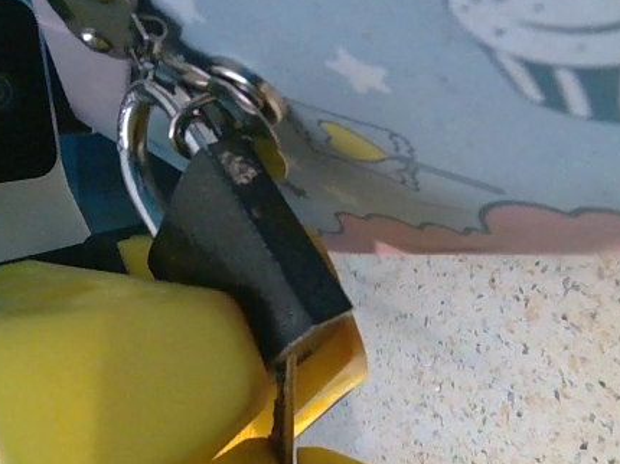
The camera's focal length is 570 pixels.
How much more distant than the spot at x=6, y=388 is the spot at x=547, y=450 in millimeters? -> Approx. 100 millimeters
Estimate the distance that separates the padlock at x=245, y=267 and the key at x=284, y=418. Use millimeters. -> Approx. 22 millimeters
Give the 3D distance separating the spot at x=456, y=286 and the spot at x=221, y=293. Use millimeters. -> Approx. 153 millimeters
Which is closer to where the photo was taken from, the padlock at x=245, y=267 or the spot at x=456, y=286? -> The padlock at x=245, y=267
